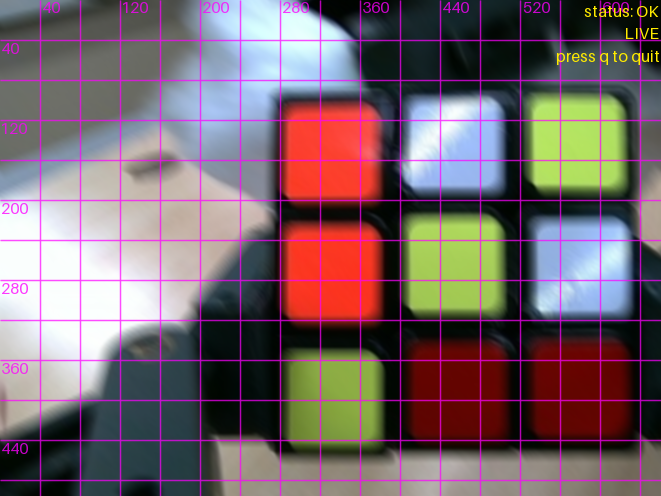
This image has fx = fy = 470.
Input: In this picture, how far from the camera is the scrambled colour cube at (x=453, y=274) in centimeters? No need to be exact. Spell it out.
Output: Eight centimetres.
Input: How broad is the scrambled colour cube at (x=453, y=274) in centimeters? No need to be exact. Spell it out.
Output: Six centimetres.
